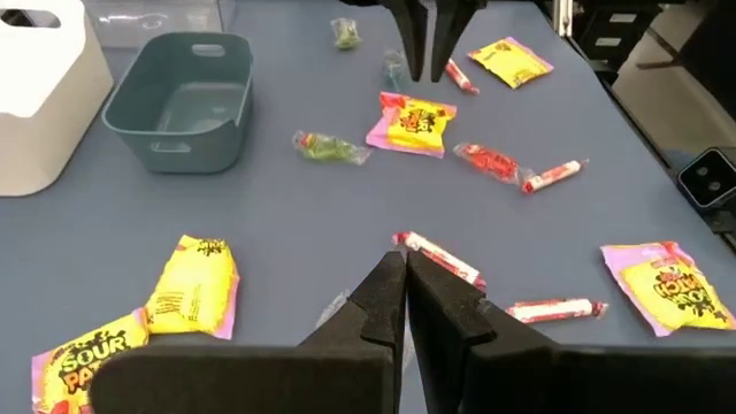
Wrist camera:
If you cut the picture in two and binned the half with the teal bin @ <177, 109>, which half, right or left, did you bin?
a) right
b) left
b
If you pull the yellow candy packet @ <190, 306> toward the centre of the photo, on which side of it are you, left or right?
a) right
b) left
a
